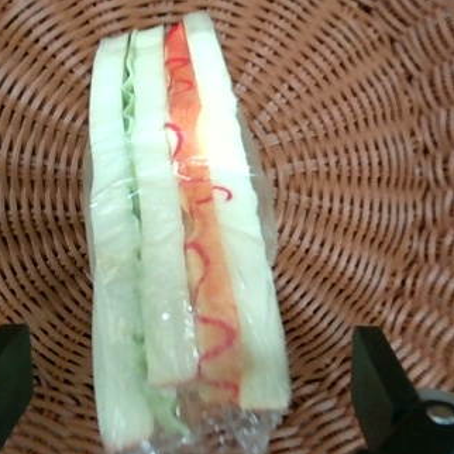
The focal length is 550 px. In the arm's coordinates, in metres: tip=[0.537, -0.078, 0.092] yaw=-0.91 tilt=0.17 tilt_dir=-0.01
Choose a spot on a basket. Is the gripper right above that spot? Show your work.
Basket: pixel (416, 96)
Spot straight below the gripper: (195, 336)
Gap right in the image ≈ 0.103 m
Gap up in the image ≈ 0.077 m
Image right, in the arm's axes = (cos(yaw), sin(yaw)) = (cos(-0.91), sin(-0.91)) = (0.614, -0.790)
Image up, in the arm's axes = (-sin(yaw), cos(yaw)) = (0.790, 0.614)
Move = gap right × image right + gap up × image up = 0.103 × (0.614, -0.790) + 0.077 × (0.790, 0.614) = (0.124, -0.034) m
Goal = tip + move = (0.537, -0.078) + (0.124, -0.034) = (0.661, -0.112) m
Distance to move = √(0.124² + (-0.034)²) = 0.129 m
Lined up (within 0.02 m)? 0.129 ≥ 0.02, so no
